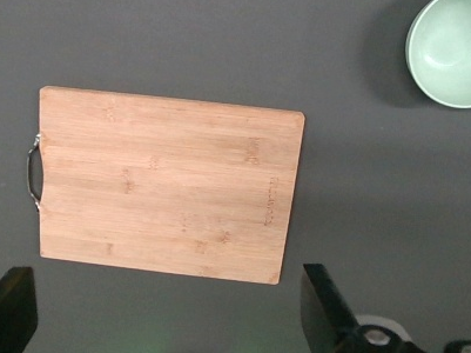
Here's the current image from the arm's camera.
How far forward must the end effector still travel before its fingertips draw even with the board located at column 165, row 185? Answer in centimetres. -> 41.9 centimetres or so.
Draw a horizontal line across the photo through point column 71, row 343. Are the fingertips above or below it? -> In the photo, the fingertips are above point column 71, row 343.
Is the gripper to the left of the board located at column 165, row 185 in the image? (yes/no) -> no
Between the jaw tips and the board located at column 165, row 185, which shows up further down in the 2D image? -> The jaw tips are further down in the 2D image.
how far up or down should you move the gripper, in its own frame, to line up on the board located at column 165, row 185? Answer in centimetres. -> Move 5.5 centimetres down.
